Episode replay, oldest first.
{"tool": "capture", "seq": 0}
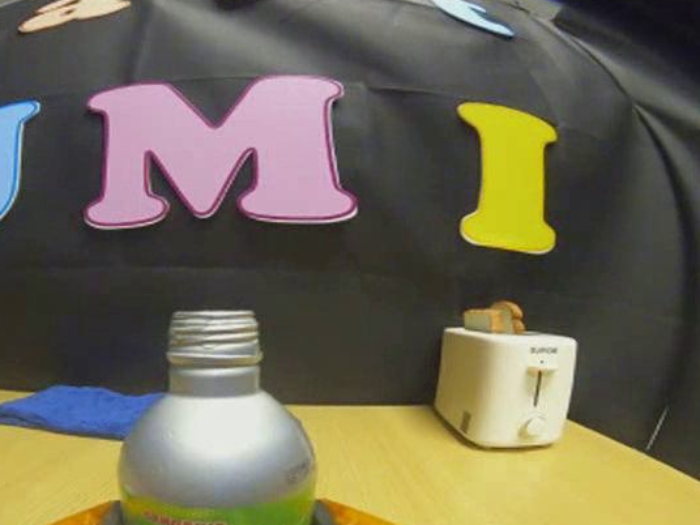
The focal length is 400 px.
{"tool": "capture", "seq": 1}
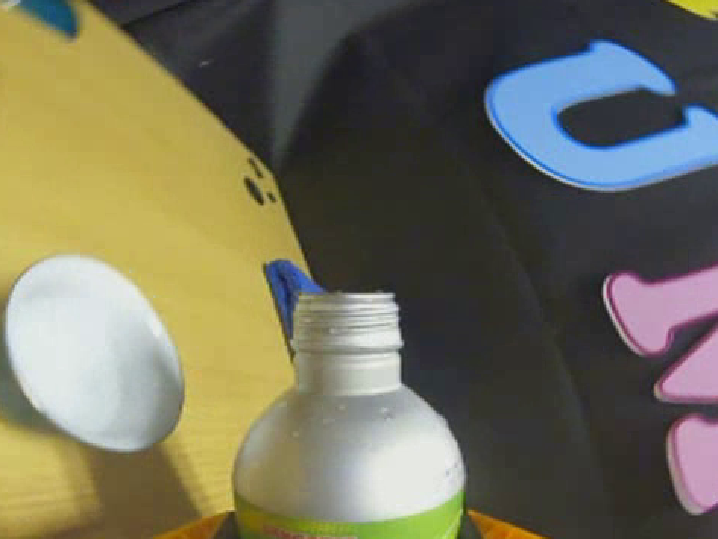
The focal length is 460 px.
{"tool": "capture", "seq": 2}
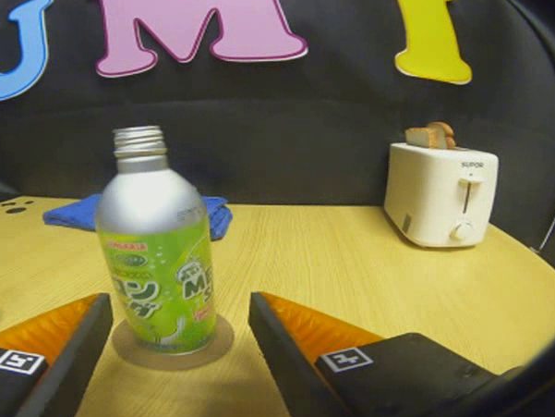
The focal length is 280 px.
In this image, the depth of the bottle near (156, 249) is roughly 12.8 cm.
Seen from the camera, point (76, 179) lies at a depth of 50.8 cm.
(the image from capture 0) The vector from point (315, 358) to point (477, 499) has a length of 33.4 cm.
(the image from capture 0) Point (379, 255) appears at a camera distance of 57.0 cm.
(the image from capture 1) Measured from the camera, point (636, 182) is 49.1 cm away.
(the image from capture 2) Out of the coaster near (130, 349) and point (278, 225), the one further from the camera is point (278, 225).
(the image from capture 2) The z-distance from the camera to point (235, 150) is 49.4 cm.
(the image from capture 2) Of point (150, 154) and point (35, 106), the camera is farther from point (35, 106).
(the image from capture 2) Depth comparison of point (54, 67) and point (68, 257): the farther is point (54, 67).
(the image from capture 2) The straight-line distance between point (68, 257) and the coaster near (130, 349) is 20.9 cm.
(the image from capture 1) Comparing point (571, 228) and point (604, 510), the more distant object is point (571, 228).
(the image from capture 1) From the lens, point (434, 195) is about 61.5 cm away.
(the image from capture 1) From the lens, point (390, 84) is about 66.2 cm away.
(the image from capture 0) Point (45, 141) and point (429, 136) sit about 57.3 cm from each other.
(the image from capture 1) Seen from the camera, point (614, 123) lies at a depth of 51.7 cm.
